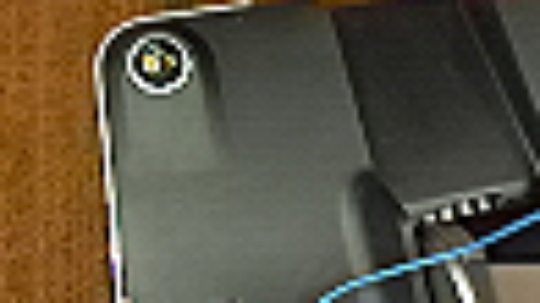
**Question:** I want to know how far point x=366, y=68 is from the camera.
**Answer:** 50.2 cm.

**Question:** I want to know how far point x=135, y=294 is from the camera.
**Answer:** 41.6 cm.

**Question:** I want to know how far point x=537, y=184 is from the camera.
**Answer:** 48.6 cm.

